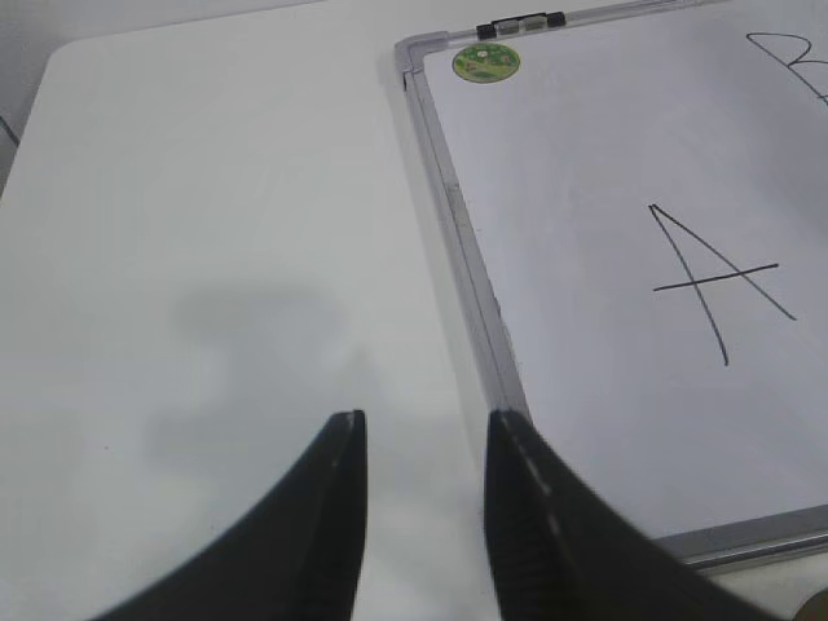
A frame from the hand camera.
(1) Does the board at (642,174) lie on the left-hand or right-hand side of the gripper?
Solution: right
(2) would 0.28 metres of forward travel leave the gripper short of the board
Solution: yes
